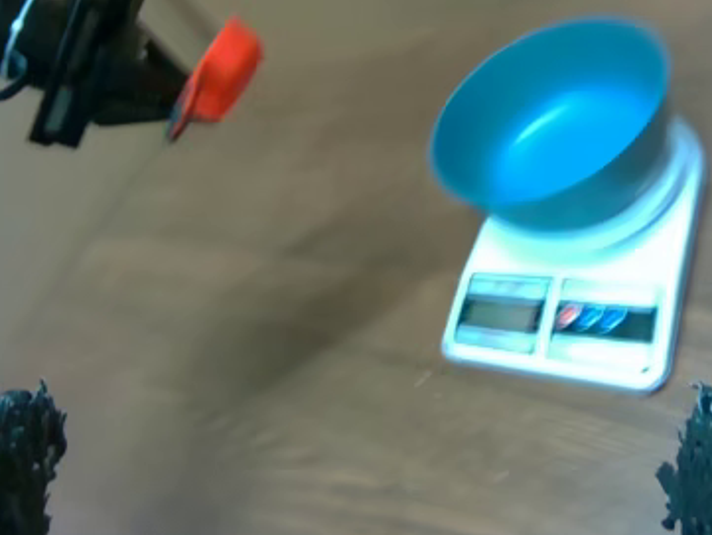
Measure the straight-line distance from the white scale @ (569, 299) to the blue bowl @ (551, 127). Tell me briefly.
=> Approximately 14.5 centimeters.
Would you say the blue bowl @ (551, 127) is wider than 8.9 centimeters?
=> yes
